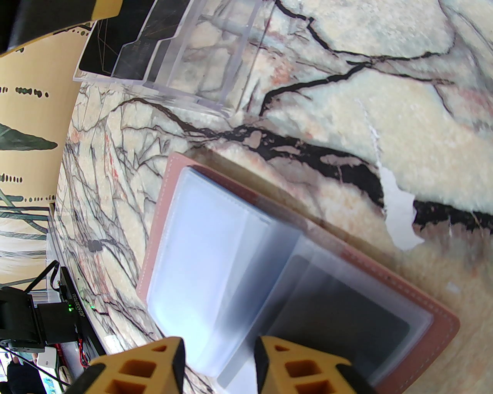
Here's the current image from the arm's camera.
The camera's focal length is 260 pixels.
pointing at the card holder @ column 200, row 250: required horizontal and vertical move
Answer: Left by 1.2 cm, up by 1.0 cm.
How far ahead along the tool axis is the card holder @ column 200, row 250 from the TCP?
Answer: 3.6 cm.
